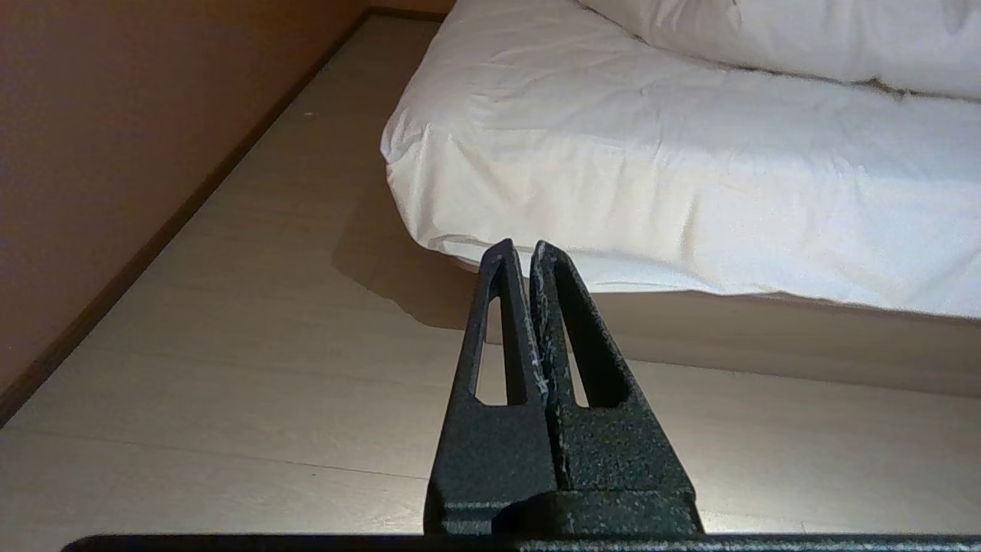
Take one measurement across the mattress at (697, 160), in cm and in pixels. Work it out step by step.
Actual size ≈ 42.0 cm
Edges: (665, 291), (721, 66)
Size in pixels = √((721 − 665)² + (291 − 66)²) = 232 px
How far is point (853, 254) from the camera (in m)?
0.774
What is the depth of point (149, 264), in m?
1.230
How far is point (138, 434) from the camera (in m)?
0.920
